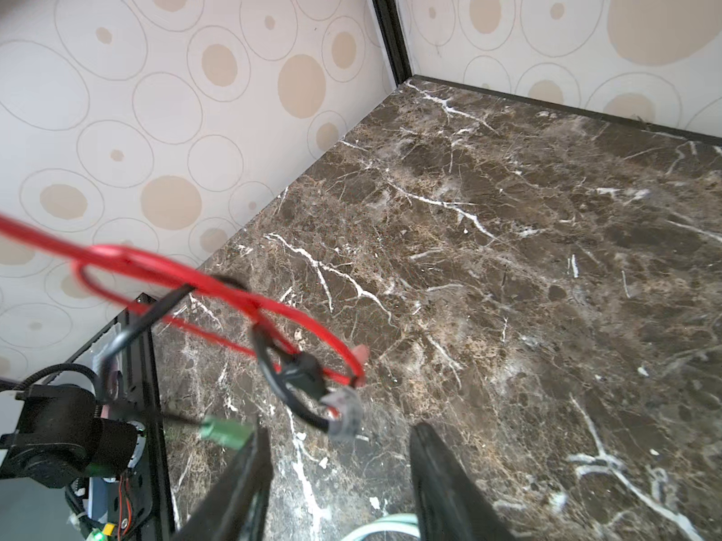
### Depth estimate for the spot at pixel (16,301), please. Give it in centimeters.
I'd say 50.2 cm.

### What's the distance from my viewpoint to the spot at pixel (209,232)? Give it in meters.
The spot at pixel (209,232) sits about 0.640 m away.

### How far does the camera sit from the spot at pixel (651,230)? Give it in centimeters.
Close to 31.9 cm.

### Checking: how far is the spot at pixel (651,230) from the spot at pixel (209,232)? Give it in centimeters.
My estimate is 69.8 cm.

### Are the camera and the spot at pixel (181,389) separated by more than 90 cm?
no

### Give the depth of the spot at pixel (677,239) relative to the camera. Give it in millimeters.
Approximately 307 mm.

